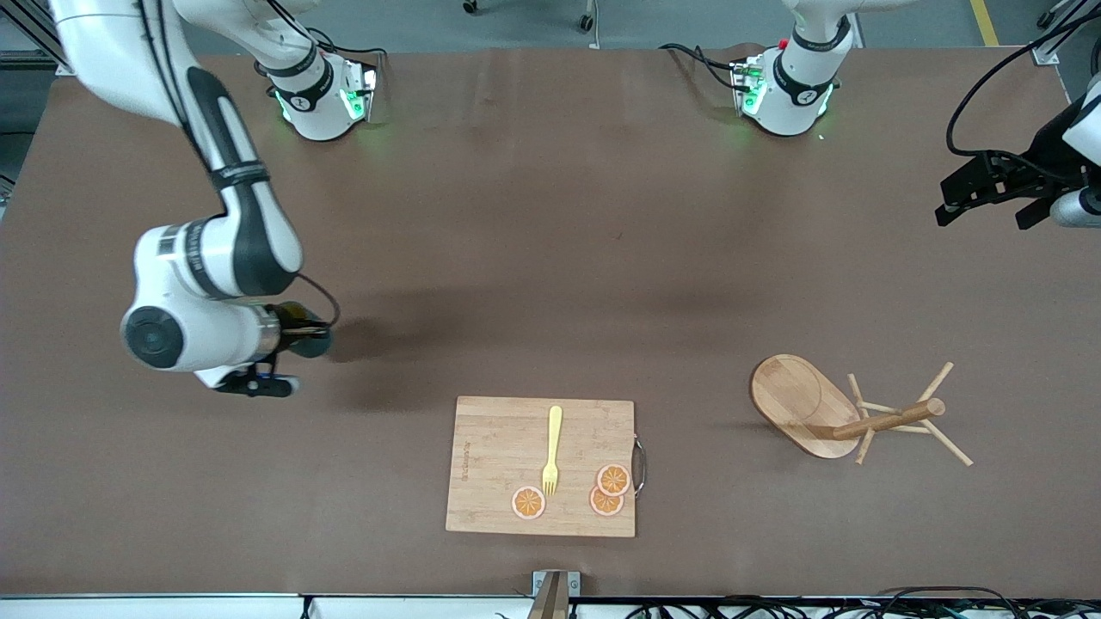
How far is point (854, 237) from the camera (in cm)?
118.4
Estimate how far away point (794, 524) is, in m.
0.987
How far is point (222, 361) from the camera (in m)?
0.680
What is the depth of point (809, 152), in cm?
125.6
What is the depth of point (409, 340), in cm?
112.7
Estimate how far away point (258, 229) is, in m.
0.631
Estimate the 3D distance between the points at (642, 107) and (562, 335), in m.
0.581
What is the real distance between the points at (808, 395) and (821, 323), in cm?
15.9
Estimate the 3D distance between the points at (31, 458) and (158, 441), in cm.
22.8
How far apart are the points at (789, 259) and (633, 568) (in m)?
0.680
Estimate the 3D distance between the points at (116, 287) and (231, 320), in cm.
71.4
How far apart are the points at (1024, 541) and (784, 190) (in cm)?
76.7
